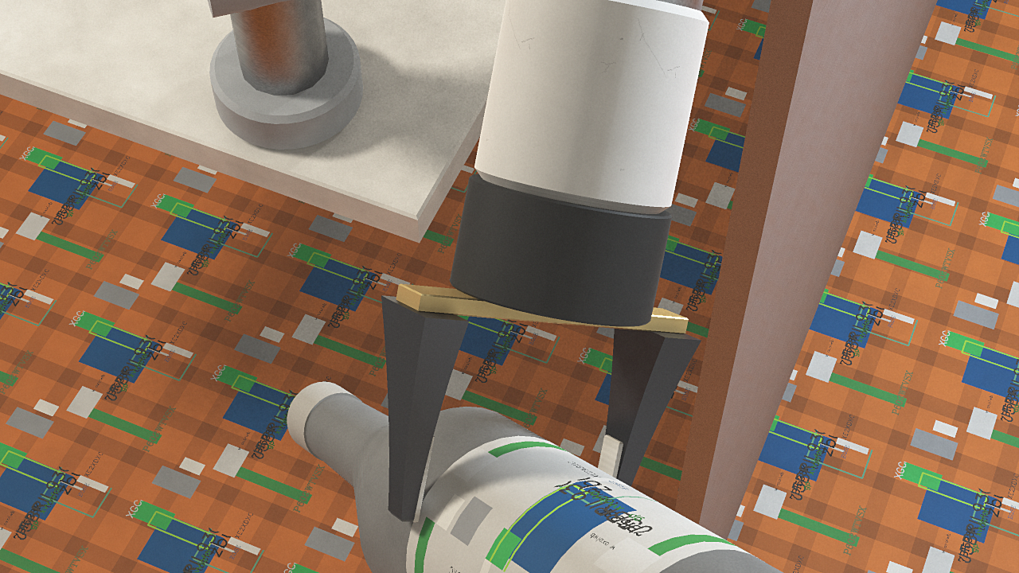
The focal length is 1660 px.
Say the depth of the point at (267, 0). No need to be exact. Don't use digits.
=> one thousand thirty-four millimetres
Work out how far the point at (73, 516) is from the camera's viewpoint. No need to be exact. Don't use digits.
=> one thousand seven hundred forty-four millimetres
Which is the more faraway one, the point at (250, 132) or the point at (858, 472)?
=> the point at (858, 472)
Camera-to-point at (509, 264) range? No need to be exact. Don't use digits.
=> five hundred thirty-two millimetres
